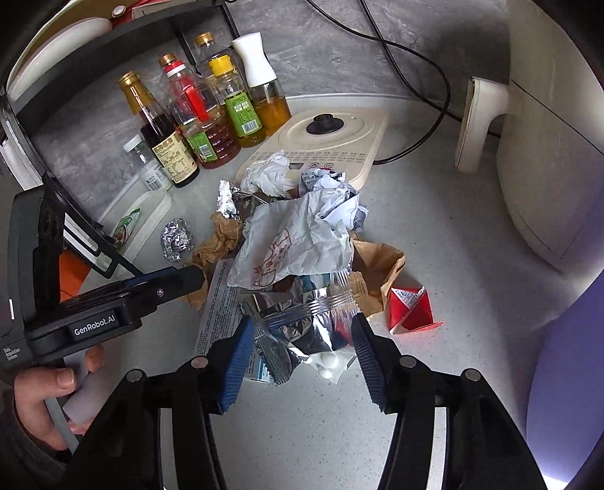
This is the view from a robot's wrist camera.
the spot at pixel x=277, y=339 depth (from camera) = 12.1 cm
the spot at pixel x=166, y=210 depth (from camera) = 34.0 cm
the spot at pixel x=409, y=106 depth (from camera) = 27.8 cm
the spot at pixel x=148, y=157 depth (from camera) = 33.5 cm
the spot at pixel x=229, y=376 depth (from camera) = 7.0 cm
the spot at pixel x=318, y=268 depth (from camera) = 11.7 cm
